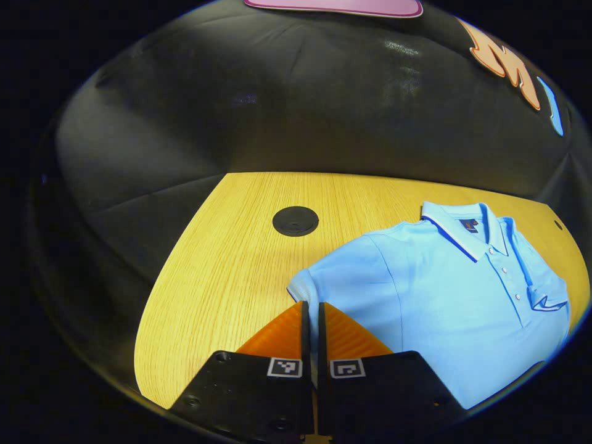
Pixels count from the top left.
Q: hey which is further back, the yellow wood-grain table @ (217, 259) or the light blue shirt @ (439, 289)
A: The yellow wood-grain table is more distant.
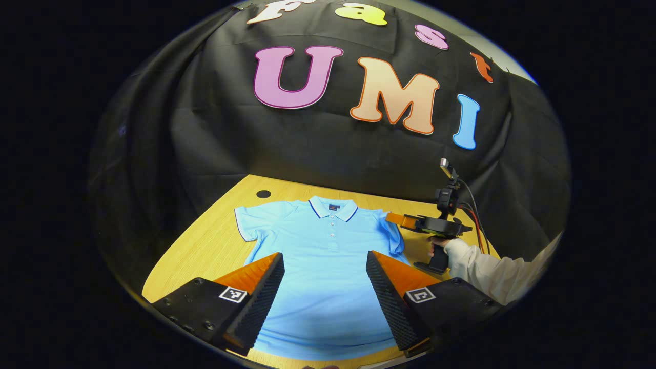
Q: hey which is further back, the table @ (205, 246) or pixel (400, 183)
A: Pixel (400, 183) is more distant.
